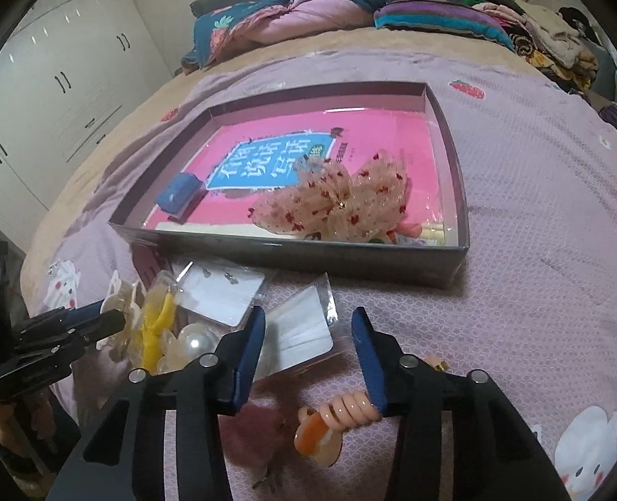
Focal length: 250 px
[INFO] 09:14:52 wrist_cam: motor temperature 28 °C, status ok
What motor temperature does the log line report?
The log line reports a motor temperature of 28 °C.
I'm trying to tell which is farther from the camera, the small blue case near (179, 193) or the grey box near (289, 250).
The small blue case
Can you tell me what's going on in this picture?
A black gripper with blue-lined fingers reaches over a bed with a patterned lilac sheet, where small items lie beside an open box with a pink interior holding a sheer scrunchie and a small blue object.
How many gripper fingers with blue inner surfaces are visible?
Two fingers
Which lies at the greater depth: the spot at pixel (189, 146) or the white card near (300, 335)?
The spot at pixel (189, 146)
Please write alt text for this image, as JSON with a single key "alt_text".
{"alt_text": "Robot gripper above a bed with small accessories and an open box lined in pink"}
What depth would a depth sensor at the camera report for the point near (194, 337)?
122 mm
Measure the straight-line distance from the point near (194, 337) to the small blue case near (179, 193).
142 mm
